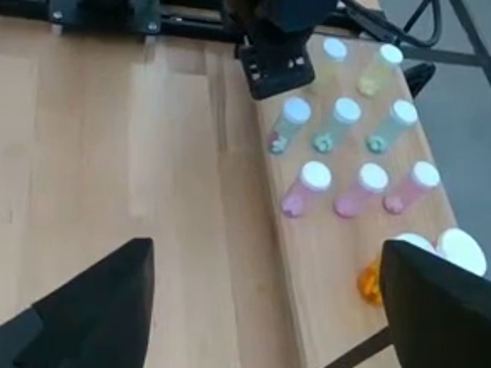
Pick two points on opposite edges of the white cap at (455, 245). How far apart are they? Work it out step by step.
Real size ≈ 4.5 cm
Edges: (440, 237), (485, 262)
Size in the image = √((485 - 440)² + (262 - 237)²) = 51 px
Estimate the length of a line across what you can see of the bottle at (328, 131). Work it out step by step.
Real size ≈ 6.4 cm
Edges: (314, 148), (354, 102)
Size in the image = √((354 - 314)² + (148 - 102)²) = 61 px
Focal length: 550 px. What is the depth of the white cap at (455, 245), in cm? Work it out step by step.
Depth = focal length × real size / size in the image = 550 × 4.5 / 51 = 48.5 cm
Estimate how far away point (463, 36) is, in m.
2.356
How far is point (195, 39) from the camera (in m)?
0.676
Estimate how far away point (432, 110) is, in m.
2.024
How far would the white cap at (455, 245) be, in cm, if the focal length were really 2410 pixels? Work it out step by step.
Depth = focal length × real size / size in the image = 2410 × 4.5 / 51 = 212.6 cm
